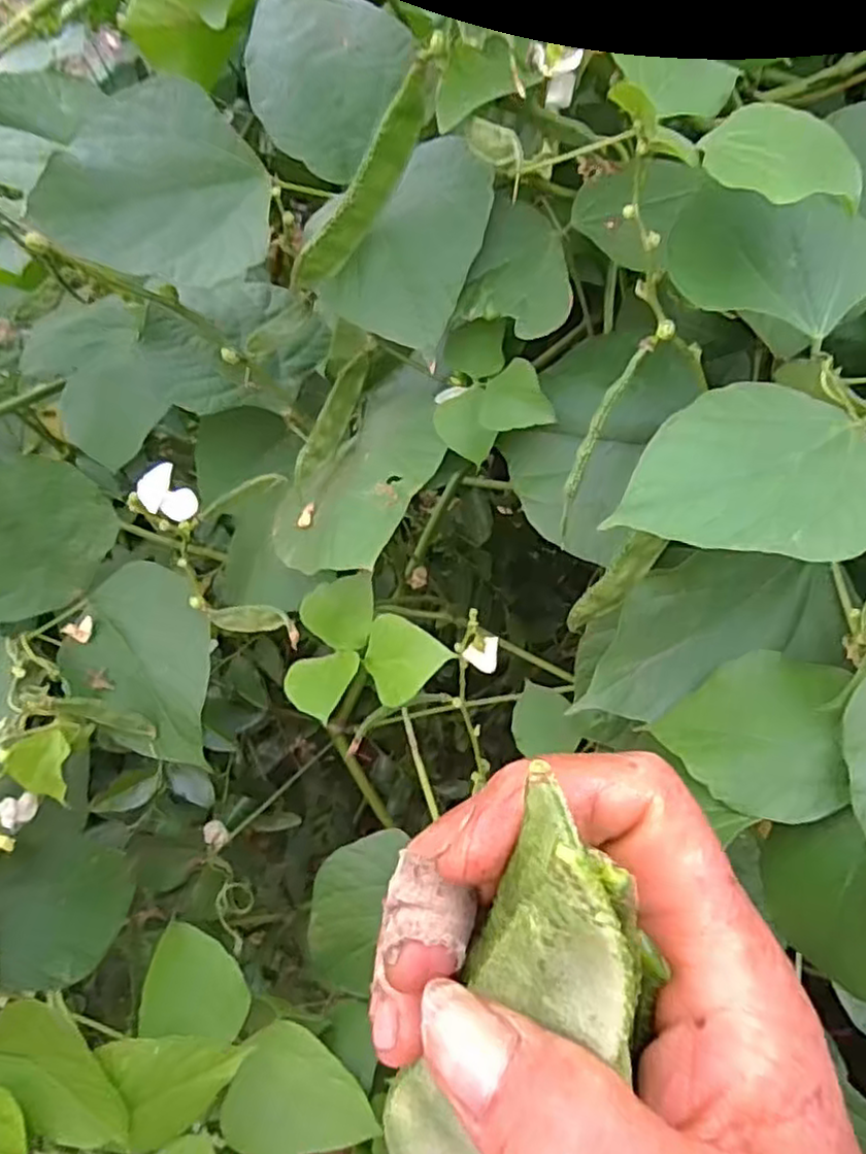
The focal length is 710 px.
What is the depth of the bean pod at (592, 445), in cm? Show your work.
Edge pixels: (647, 339), (560, 528)
Real span ≈ 6.5 cm
Span in the image = √((647 - 560)² + (528 - 339)²) = 208 px
Depth = focal length × real span / span in the image = 710 × 6.5 / 208 = 22.2 cm
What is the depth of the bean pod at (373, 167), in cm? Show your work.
Edge pixels: (434, 69), (300, 289)
Real span ≈ 9.1 cm
Span in the image = √((434 - 300)² + (289 - 69)²) = 258 px
Depth = focal length × real span / span in the image = 710 × 9.1 / 258 = 25.0 cm
